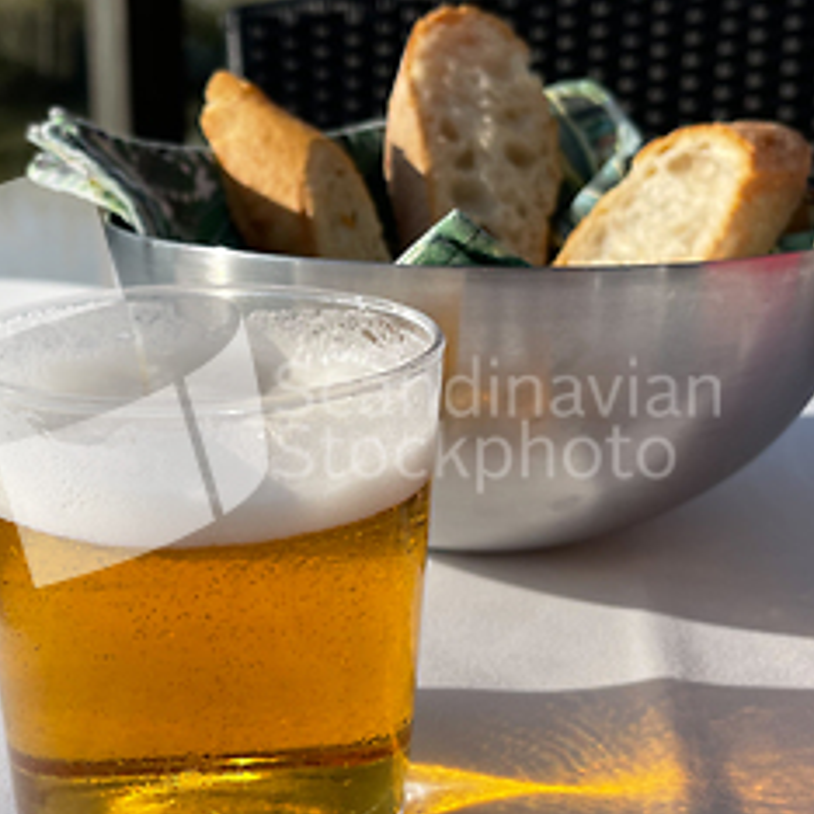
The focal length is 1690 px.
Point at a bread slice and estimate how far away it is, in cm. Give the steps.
Position in the image: (471, 133)
Endpoints: (443, 8), (530, 262)
Size in the image = √((530 − 443)² + (262 − 8)²) = 268 px
Real size ≈ 7.5 cm
Distance from the camera = focal length × real size / size in the image = 1690 × 7.5 / 268 = 47.3 cm
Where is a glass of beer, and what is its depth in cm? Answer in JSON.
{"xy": [200, 575], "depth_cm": 29.9}
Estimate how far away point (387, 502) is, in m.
0.312
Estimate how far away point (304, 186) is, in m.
0.432
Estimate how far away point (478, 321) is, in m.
0.375
